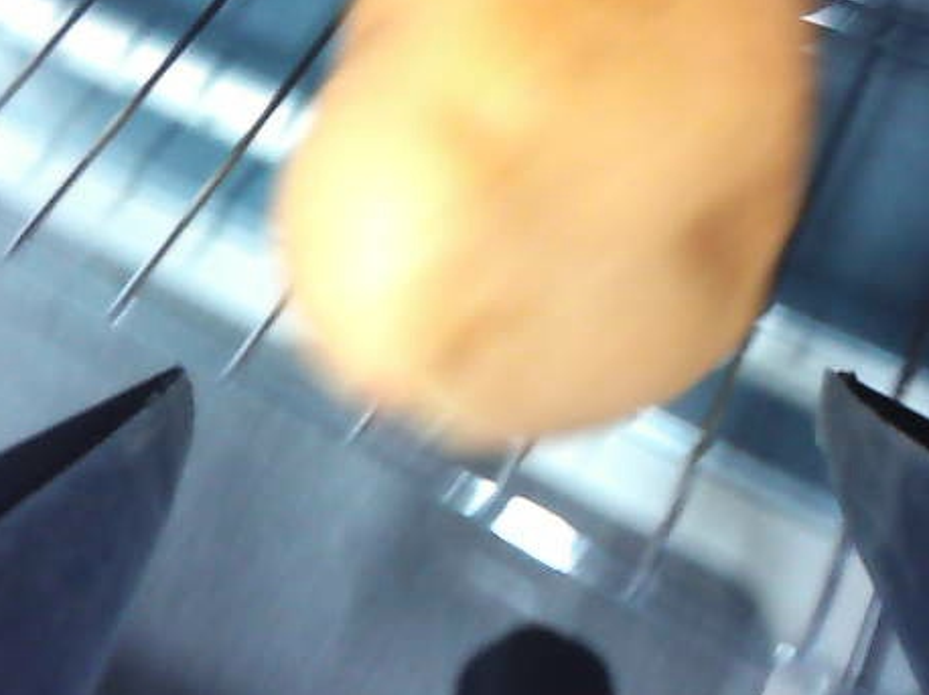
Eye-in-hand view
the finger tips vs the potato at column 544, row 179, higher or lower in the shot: Lower.
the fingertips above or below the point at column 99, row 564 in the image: Above.
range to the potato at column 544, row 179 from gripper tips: 0.037m.
